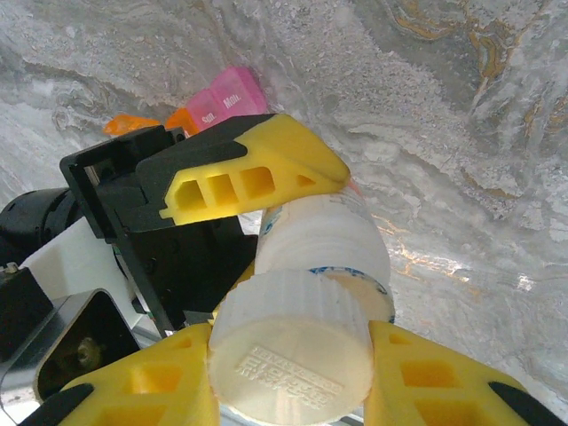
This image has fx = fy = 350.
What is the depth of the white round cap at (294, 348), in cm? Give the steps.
Physical span ≈ 3.5 cm
Opposite edges: (209, 348), (371, 348)
Span in pixels = 371 − 209 = 162 px
Distance = focal length × physical span / span in pixels = 350 × 3.5 / 162 = 7.6 cm
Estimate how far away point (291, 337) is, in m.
0.073
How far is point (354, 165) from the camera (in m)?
0.262
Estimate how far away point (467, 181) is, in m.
0.233
